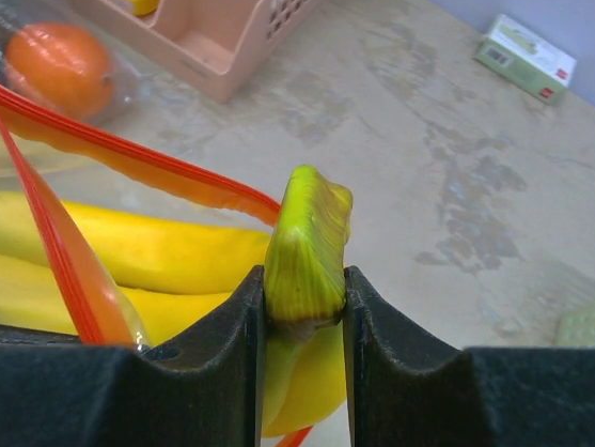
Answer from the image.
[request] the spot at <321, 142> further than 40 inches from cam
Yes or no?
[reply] no
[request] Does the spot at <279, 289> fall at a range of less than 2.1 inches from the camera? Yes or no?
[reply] no
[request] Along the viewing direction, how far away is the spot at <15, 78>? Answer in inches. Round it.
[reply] 13 inches
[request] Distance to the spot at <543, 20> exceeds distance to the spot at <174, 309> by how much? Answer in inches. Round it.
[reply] 13 inches
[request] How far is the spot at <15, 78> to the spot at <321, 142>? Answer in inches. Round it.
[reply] 10 inches
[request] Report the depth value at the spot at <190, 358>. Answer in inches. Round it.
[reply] 3 inches
